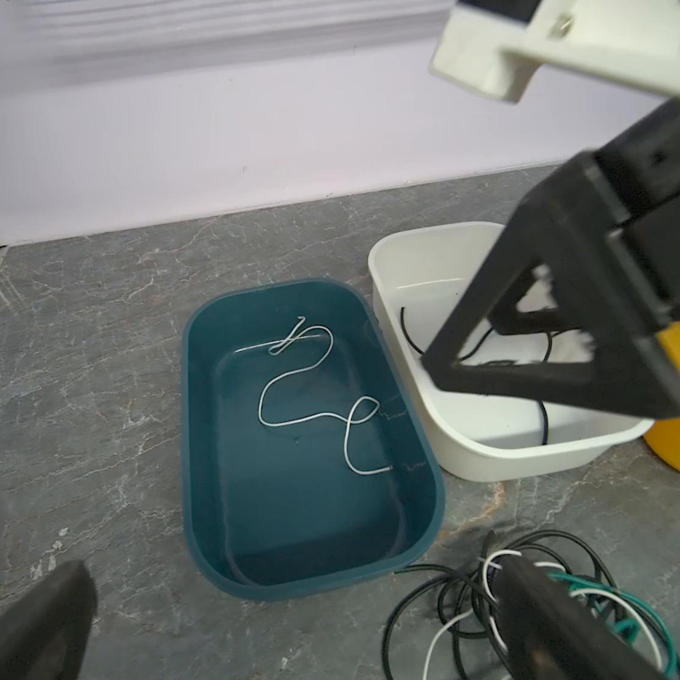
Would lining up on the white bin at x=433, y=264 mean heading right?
yes
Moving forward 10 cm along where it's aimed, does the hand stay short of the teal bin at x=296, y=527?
yes
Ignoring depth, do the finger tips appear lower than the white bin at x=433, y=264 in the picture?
Yes.
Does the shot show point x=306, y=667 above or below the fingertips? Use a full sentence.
Point x=306, y=667 appears below the fingertips in the shot.
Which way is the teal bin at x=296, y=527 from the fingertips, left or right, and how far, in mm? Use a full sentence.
To line the gripper up with the teal bin at x=296, y=527, it needs to move 11 mm to the right.
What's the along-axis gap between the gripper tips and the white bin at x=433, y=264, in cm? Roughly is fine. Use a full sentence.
Depth-wise, along the approach, the white bin at x=433, y=264 lies in front of the fingers by 38 cm.
